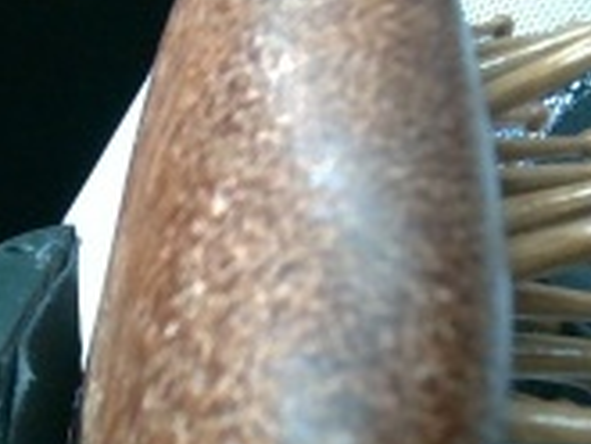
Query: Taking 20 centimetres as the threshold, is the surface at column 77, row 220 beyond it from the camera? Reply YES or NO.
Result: YES
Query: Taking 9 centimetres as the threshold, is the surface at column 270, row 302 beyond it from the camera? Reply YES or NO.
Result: NO
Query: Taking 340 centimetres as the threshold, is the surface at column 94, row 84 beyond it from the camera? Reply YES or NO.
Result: NO
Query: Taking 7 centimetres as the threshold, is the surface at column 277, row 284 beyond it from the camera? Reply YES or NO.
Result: NO
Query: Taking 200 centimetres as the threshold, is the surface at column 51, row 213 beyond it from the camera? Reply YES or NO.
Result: NO
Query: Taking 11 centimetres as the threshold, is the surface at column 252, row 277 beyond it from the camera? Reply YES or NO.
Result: NO
